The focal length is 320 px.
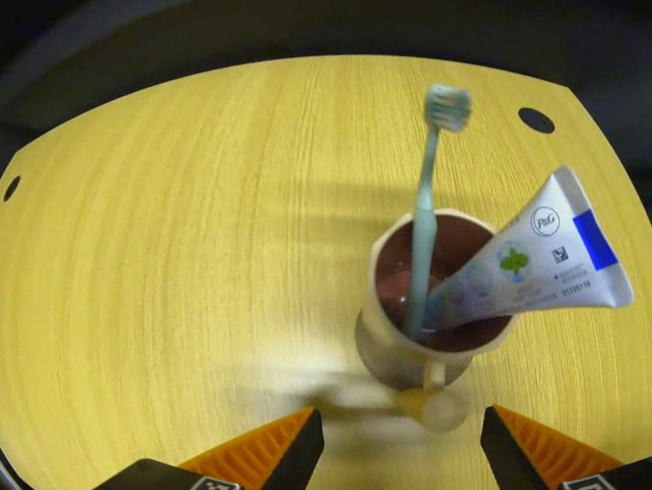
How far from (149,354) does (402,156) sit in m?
0.326

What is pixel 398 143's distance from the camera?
0.314 meters

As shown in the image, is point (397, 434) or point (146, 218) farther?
point (146, 218)

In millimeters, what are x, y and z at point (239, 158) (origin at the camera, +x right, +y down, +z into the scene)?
(-98, -107, 324)

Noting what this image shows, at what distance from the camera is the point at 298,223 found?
28.2cm

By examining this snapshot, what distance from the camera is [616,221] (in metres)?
0.256

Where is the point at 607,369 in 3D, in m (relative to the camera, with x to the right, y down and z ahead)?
(0.263, 0.129, 0.188)

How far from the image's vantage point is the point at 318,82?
1.224 feet

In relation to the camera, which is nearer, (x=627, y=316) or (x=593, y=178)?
(x=627, y=316)

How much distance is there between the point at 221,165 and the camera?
32.3 cm

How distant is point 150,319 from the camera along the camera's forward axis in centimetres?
26.0

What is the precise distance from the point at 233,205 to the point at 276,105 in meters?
0.165

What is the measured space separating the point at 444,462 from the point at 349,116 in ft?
1.326

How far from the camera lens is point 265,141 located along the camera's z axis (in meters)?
0.331

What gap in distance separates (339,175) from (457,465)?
317mm

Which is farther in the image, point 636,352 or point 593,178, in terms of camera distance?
point 593,178

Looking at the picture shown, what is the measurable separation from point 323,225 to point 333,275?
0.171 feet

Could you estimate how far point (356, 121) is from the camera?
1.091 feet

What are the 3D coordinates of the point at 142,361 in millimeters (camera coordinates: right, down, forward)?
(-183, 110, 244)

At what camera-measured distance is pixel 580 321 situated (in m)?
0.213

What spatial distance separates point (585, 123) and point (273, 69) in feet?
1.555
